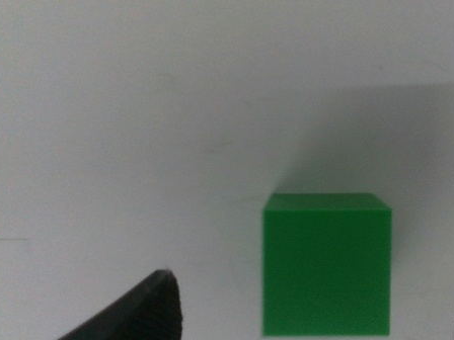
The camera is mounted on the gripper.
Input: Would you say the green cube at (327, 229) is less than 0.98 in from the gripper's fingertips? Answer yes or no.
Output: No.
